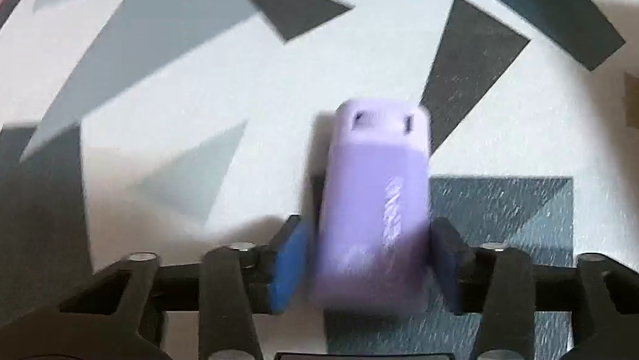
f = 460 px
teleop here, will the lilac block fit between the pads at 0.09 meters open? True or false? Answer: True.
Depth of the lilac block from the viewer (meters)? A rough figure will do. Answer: 0.15 meters.
